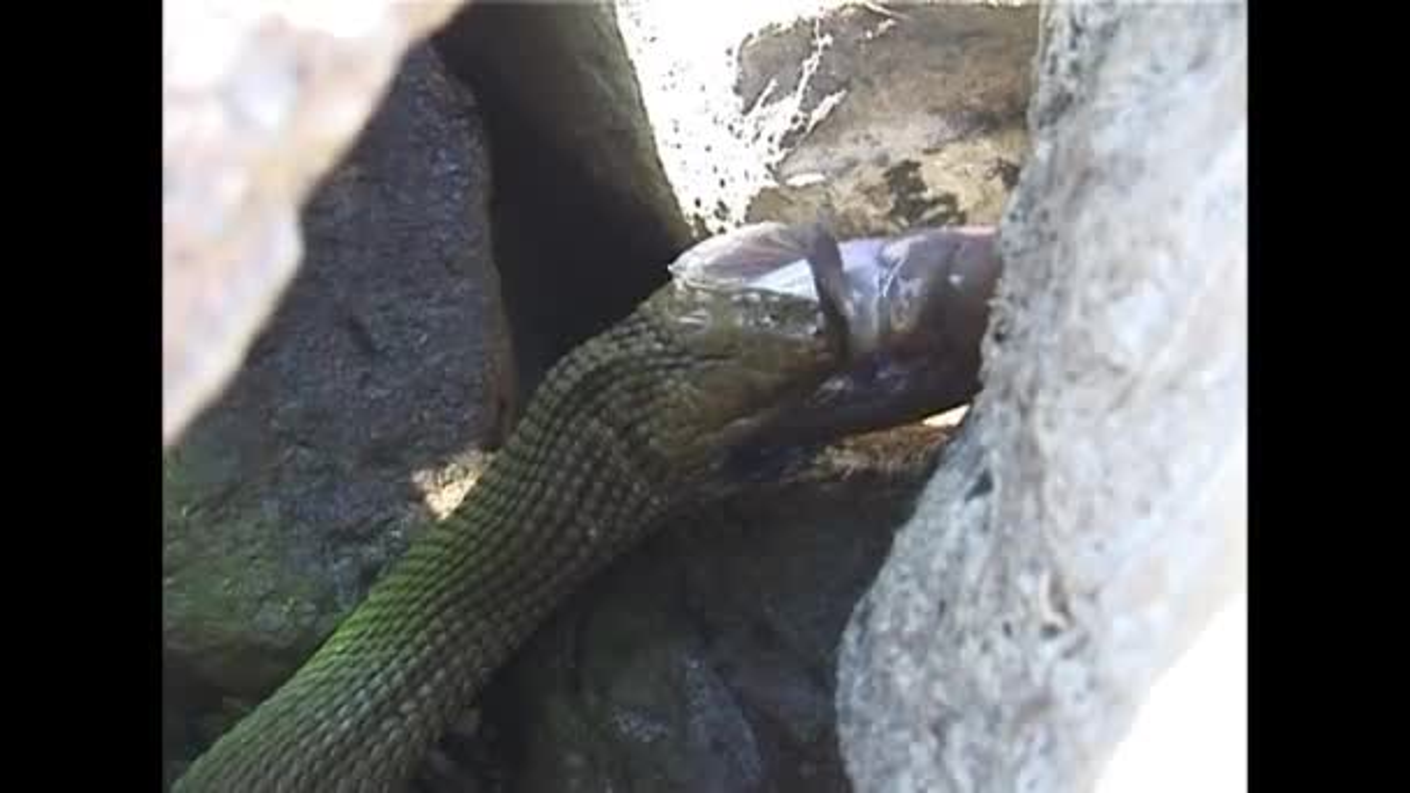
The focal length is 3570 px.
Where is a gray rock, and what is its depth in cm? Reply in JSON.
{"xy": [337, 409], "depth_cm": 96.0}
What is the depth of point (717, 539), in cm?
93.5
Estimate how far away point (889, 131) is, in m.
0.91
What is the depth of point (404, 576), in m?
0.93
